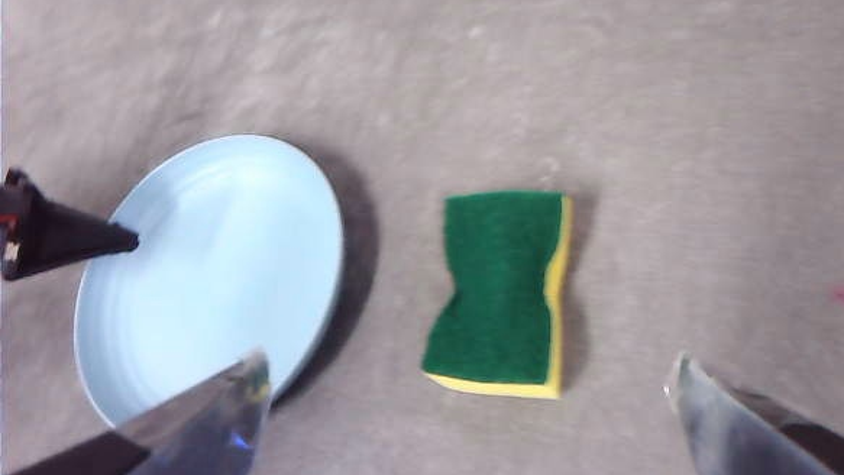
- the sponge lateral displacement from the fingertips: Right by 11 mm.
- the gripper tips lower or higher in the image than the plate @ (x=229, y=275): Lower.
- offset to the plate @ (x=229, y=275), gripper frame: Left by 159 mm, then down by 100 mm, then forward by 274 mm.
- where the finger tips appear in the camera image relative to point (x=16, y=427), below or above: Above.
